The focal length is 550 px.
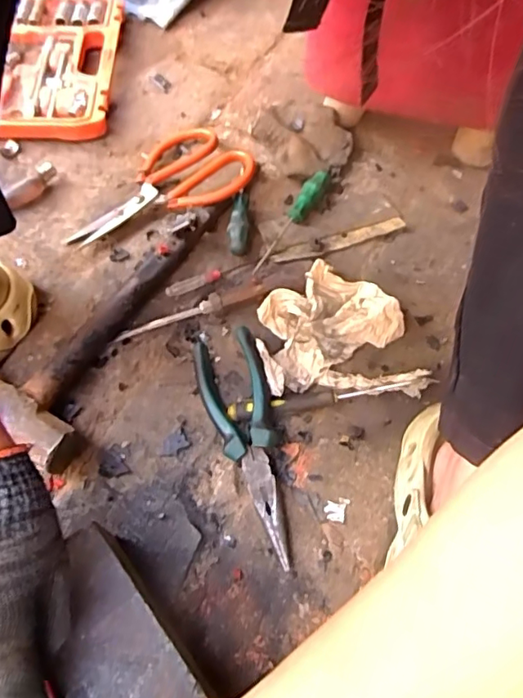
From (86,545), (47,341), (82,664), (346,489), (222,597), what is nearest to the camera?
(82,664)

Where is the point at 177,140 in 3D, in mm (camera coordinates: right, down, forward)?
(-92, -230, 606)

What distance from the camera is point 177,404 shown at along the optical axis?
45.6cm

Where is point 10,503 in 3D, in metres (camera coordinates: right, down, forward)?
(-0.124, 0.076, 0.271)

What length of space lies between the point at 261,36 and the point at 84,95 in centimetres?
24.6

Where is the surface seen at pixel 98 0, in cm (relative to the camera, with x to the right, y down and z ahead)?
(-20.4, -43.7, 68.8)

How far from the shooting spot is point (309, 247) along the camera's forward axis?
53.7 cm

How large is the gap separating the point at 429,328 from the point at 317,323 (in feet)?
0.352

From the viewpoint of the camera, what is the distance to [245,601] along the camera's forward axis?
0.381 metres

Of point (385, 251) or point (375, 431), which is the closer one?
point (375, 431)

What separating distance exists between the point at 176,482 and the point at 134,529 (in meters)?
0.045

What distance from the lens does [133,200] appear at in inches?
21.55

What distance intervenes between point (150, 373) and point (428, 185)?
358mm

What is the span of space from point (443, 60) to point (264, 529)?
42.5cm

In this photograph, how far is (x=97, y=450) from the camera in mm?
429

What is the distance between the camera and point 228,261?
1.741 feet

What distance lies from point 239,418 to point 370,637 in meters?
0.293

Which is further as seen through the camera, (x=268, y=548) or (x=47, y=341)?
(x=47, y=341)

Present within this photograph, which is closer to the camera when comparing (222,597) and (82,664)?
(82,664)

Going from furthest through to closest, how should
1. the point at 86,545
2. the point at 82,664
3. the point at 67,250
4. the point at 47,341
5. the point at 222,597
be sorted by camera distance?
the point at 67,250 → the point at 47,341 → the point at 222,597 → the point at 86,545 → the point at 82,664

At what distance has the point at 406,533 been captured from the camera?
0.334 m

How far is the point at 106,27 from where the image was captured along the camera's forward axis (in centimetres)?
66.6

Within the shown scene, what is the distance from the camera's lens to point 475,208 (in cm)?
56.7
